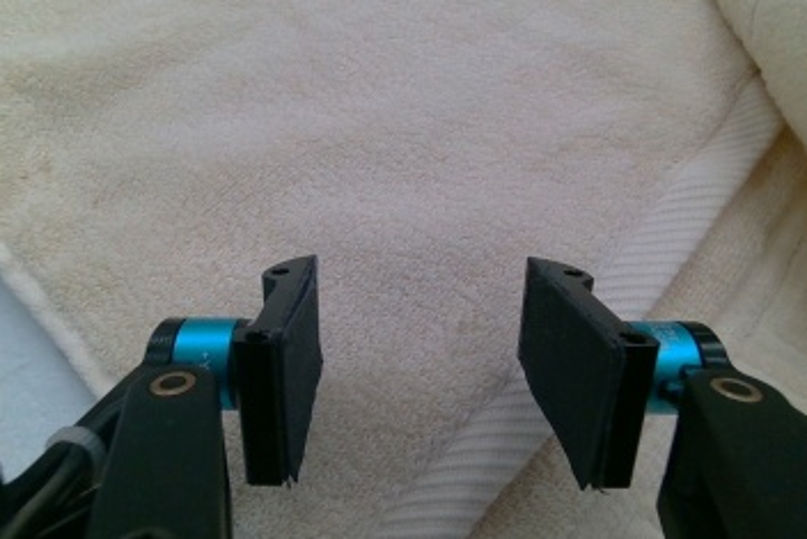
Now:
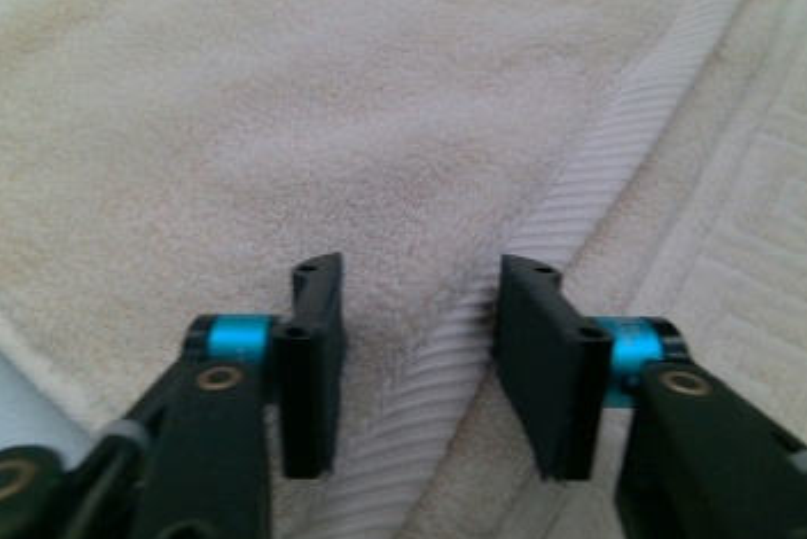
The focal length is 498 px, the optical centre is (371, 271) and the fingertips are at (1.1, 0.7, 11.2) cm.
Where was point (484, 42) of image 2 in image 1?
[544, 127]
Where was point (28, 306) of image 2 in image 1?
[102, 330]
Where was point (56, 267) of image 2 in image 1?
[127, 294]
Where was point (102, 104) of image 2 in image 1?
[180, 143]
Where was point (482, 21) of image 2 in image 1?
[543, 106]
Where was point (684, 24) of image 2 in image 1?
[735, 125]
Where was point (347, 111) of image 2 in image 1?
[410, 178]
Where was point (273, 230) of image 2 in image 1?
[330, 286]
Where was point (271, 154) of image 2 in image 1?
[336, 215]
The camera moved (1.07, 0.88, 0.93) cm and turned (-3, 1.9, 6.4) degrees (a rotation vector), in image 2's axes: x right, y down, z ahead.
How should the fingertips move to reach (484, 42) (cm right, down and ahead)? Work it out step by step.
Same point in image 1: (544, 127)
Lens distortion: small
Without the rotation = (544, 127) rotated by (3, -1.9, -6.4) degrees = (510, 82)
Shift in y = 82 − 42 = 40 px
Pixels from centre = 82 − 271 = -189 px
Depth = (focal length × move down − pixels from centre × move ahead) / shift = (498 × 0.88 − (-189) × 0.93) / 40 = (438.24 − (-175.77)) / 40 = 614.01 / 40 = 15.4 cm
Right of the camera = (x − centre x) × depth / focal length = (484 − 371) × 15.4 / 498 = 3.5 cm
Down from the camera = (y − centre y) × depth / focal length = (42 − 271) × 15.4 / 498 = -7.1 cm
Offset = (right, down, depth) − fingertips = (3.5, -7.1, 15.4) − (1.1, 0.7, 11.2) = (2.4, -7.8, 4.2) cm
If I closed now, would that point be between the fingertips? no
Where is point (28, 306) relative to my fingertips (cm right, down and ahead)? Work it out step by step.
Same point in image 1: (102, 330)
Lens distortion: small
Without the rotation = (102, 330) rotated by (3, -1.9, -6.4) degrees = (89, 335)
Shift in x = 89 − 28 = 61 px
Pixels from centre = 89 − 371 = -282 px
Depth = (focal length × move right − pixels from centre × move ahead) / shift = (498 × 1.07 − (-282) × 0.93) / 61 = (532.86 − (-262.26)) / 61 = 795.12 / 61 = 13.0 cm
Right of the camera = (x − centre x) × depth / focal length = (28 − 371) × 13.0 / 498 = -9.0 cm
Down from the camera = (y − centre y) × depth / focal length = (306 − 271) × 13.0 / 498 = 0.9 cm
Offset = (right, down, depth) − fingertips = (-9.0, 0.9, 13.0) − (1.1, 0.7, 11.2) = (-10.1, 0.2, 1.8) cm
If I closed now, would that point be between the fingertips? no
